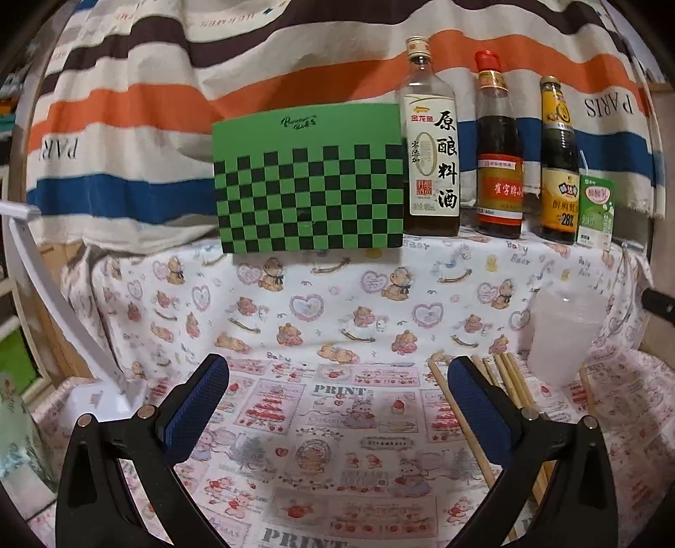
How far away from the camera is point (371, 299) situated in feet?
0.88

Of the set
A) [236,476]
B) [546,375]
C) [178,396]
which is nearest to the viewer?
[178,396]

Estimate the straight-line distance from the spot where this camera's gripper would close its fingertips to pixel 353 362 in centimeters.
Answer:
18.0

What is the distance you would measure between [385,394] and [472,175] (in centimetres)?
27.7

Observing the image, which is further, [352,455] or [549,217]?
[549,217]

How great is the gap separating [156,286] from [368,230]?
276mm

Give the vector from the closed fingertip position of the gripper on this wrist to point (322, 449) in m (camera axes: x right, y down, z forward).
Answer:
(-0.011, 0.103, 0.050)

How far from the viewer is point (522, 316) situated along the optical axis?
0.26m

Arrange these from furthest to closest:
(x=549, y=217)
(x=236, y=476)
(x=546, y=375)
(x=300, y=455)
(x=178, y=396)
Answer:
(x=549, y=217)
(x=546, y=375)
(x=300, y=455)
(x=236, y=476)
(x=178, y=396)

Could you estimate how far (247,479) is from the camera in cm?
14.6

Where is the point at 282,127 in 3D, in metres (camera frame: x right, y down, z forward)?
(-0.047, -0.133, 0.193)

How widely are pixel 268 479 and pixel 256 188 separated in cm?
24.2

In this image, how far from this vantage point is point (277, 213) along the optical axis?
0.729ft

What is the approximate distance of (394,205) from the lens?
0.21 m

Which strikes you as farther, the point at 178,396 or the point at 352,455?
the point at 352,455

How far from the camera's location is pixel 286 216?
223 mm

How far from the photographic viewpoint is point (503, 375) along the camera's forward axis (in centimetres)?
23.6

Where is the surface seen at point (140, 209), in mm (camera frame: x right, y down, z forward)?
(-261, -96, 264)

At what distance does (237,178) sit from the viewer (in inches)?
8.31

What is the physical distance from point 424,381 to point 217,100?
0.42m

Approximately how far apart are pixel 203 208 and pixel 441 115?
0.31 metres

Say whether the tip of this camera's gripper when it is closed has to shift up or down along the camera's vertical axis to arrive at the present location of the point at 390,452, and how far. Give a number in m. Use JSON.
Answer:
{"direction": "down", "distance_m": 0.103}

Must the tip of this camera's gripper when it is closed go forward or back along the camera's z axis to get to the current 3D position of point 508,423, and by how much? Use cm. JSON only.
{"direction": "back", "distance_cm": 7.5}

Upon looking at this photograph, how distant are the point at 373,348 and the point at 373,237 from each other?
0.13 m

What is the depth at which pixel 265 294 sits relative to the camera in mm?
273

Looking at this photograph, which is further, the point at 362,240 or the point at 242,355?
the point at 242,355

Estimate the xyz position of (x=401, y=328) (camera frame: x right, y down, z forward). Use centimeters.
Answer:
(7.3, 5.3, 28.0)
